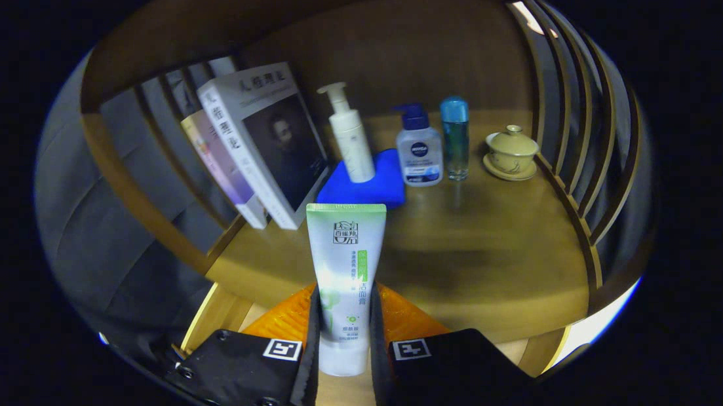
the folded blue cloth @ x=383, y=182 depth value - 12.7 in.
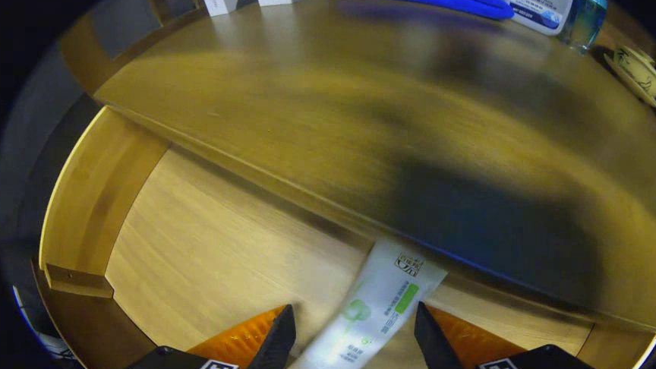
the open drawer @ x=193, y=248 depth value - 7.1 in.
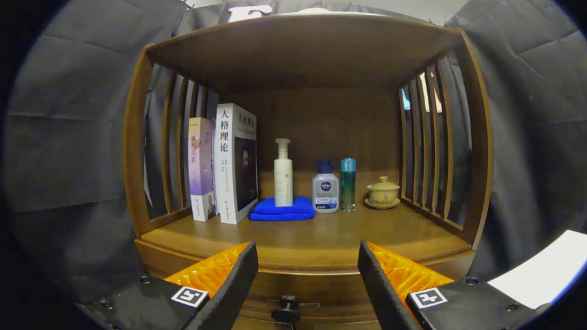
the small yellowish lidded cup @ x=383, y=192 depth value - 18.3 in.
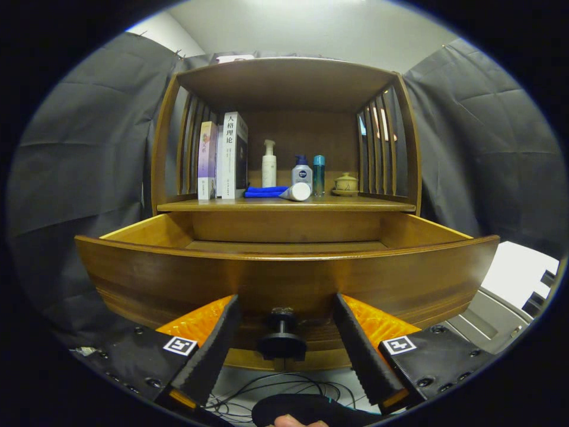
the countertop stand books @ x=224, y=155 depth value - 18.2 in.
